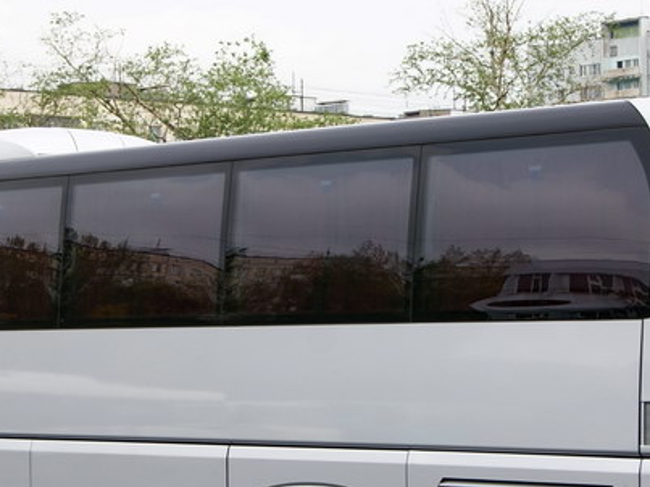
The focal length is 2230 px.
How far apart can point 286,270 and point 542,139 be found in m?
2.15

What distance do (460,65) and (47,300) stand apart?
43.1 metres

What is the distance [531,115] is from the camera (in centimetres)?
1278

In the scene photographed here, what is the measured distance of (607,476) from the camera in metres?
11.9

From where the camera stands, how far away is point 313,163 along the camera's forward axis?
13981mm

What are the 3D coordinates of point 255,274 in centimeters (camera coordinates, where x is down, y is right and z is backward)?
(20, -44, -1416)

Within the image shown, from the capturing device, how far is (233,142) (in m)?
14.6

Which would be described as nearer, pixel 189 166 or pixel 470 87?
pixel 189 166

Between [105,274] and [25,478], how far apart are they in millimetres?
1646

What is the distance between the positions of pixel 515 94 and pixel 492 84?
1783 mm

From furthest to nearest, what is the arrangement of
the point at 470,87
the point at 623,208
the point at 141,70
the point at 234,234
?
1. the point at 141,70
2. the point at 470,87
3. the point at 234,234
4. the point at 623,208

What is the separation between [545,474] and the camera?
483 inches

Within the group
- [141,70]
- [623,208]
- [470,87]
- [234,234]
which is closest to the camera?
[623,208]

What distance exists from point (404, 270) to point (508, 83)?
45.7 metres

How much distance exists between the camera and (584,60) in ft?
215

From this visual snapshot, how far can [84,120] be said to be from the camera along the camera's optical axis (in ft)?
248

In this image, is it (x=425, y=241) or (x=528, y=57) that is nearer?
(x=425, y=241)

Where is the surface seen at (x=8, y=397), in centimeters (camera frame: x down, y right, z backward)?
(110, -227, -1594)

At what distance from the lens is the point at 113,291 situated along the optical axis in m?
15.2

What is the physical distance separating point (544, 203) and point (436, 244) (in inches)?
32.9

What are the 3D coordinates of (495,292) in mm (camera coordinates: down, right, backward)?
(281, 977, -12716)

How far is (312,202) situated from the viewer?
1391 centimetres

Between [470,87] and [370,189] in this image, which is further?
[470,87]
